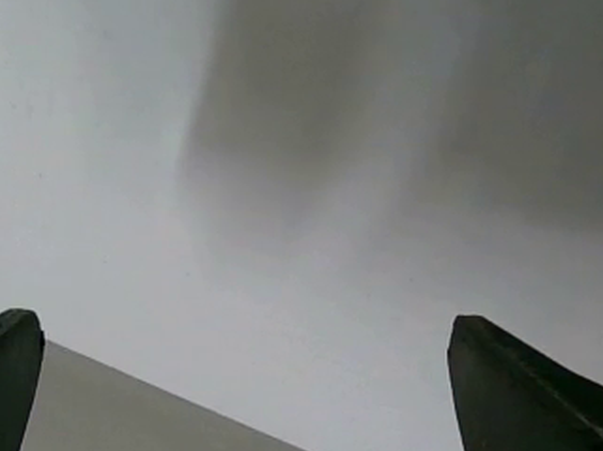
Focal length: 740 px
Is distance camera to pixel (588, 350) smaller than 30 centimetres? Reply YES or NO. YES
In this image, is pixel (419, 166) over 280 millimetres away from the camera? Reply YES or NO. NO
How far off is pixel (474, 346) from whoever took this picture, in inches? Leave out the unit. 5.2
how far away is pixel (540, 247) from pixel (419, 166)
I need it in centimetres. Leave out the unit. 3.7
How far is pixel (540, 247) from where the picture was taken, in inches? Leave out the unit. 7.1
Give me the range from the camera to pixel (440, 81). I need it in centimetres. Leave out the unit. 15.1
